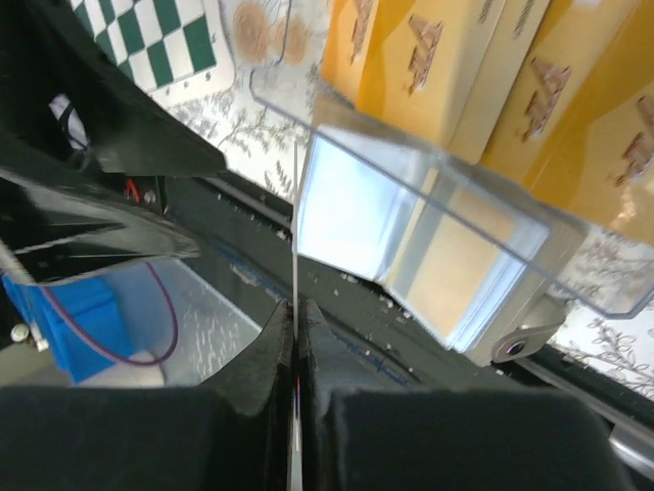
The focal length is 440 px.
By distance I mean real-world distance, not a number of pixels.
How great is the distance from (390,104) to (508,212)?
0.08m

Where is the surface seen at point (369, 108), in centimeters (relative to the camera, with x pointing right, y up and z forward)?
(2.2, 7.2, 23.4)

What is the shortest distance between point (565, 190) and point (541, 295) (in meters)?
0.06

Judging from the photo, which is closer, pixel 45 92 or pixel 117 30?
pixel 45 92

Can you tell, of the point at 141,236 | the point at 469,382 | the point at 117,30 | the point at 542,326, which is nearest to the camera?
the point at 141,236

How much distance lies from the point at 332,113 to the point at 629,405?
8.38 inches

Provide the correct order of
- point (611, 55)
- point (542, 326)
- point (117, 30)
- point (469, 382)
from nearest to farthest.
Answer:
point (611, 55) < point (542, 326) < point (469, 382) < point (117, 30)

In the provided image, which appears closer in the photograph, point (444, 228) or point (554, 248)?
point (554, 248)

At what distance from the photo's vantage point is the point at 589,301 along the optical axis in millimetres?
212

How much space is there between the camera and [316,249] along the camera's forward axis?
0.958 feet

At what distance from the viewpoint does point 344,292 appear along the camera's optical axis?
33.7cm

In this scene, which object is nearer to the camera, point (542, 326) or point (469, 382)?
point (542, 326)

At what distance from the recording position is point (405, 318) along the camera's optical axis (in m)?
0.30

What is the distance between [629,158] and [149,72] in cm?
40.2

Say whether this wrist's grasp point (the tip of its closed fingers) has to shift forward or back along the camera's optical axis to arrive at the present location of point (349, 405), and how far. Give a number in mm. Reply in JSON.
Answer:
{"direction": "back", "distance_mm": 116}

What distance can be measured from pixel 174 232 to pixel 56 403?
0.569 feet

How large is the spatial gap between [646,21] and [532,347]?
15.6 cm

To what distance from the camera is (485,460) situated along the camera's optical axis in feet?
0.10

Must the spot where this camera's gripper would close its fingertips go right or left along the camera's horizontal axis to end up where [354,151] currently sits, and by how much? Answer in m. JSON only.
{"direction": "right", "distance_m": 0.024}

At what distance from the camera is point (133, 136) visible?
9.17 inches

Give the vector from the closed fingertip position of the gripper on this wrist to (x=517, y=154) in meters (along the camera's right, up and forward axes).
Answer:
(0.094, 0.060, 0.052)

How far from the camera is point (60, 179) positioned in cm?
17.2

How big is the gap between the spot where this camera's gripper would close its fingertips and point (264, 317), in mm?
290

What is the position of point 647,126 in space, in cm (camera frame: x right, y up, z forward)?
(11.6, 4.3, 16.7)

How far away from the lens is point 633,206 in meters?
0.18

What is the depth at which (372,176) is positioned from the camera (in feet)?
0.83

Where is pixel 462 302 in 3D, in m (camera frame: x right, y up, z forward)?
(0.075, -0.032, 0.251)
